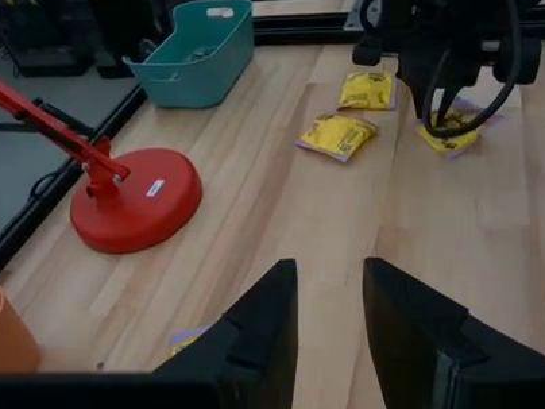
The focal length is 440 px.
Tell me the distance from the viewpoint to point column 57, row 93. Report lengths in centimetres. 260.5
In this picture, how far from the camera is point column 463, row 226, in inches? 15.9
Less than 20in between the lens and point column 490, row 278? Yes
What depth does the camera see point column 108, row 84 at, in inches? 100.8
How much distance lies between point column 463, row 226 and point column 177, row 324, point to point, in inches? 10.9
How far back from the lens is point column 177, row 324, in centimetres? 38.9
